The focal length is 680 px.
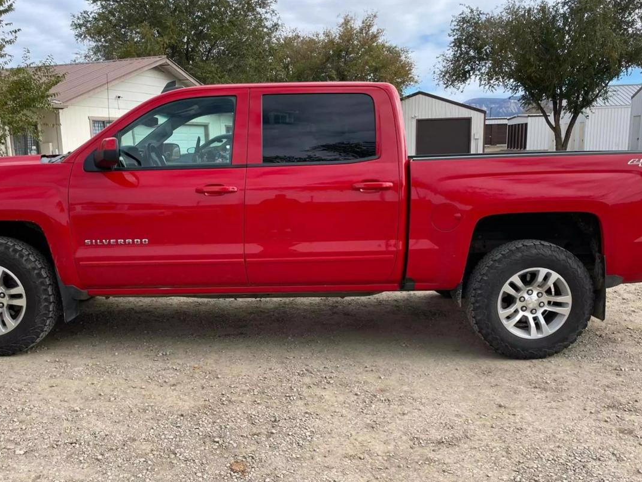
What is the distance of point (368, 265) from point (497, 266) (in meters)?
0.91

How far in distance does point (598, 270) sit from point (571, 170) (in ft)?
2.61

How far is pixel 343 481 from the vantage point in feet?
10.5

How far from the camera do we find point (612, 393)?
4426mm

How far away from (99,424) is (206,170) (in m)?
1.93

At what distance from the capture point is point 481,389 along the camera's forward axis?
446 cm

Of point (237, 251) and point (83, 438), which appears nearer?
point (83, 438)

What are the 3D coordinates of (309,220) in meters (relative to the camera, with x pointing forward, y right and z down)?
(4.83, -0.08, -0.14)

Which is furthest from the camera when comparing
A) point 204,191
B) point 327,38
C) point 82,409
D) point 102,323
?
point 327,38

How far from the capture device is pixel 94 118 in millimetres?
18778

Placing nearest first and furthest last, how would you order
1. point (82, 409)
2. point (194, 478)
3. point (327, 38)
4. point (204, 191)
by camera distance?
point (194, 478) → point (82, 409) → point (204, 191) → point (327, 38)

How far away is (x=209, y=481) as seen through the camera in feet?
10.4

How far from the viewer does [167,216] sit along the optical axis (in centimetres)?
480

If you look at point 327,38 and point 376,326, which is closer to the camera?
point 376,326

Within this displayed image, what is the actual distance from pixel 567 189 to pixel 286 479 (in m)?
2.89

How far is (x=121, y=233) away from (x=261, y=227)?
3.30 ft

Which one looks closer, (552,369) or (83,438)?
(83,438)

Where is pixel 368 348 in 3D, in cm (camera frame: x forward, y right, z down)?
(531, 37, 84)

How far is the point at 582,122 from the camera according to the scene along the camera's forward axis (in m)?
43.5

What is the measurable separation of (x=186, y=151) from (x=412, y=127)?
31281 mm

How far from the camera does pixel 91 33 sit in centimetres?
3802

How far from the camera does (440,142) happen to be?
34.8 m

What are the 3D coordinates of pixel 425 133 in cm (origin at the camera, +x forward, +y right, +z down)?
(3487, 520, -539)
